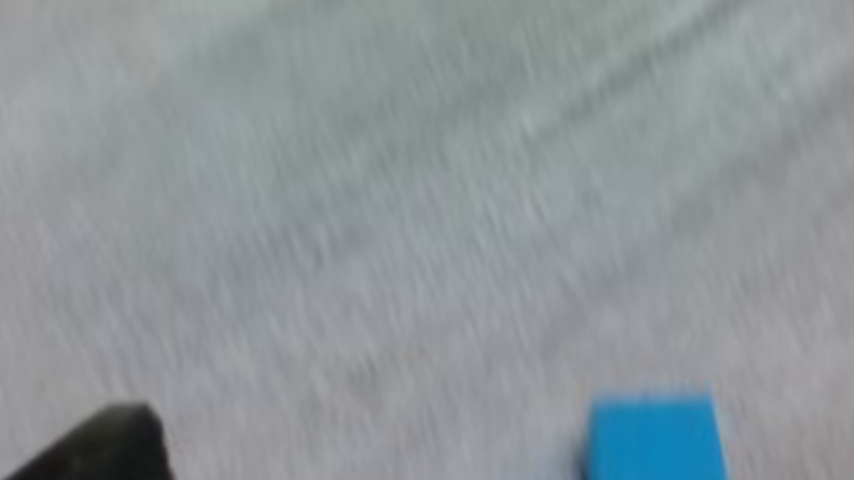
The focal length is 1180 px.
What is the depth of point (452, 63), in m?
0.532
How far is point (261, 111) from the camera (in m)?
0.508
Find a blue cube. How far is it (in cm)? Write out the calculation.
Location: (656, 475)
Opposite edges: (586, 466), (724, 466)
Span in the image = 724 − 586 = 138 px
Physical span ≈ 4.4 cm
Distance = focal length × physical span / span in the image = 1180 × 4.4 / 138 = 37.6 cm
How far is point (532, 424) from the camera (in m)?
0.421
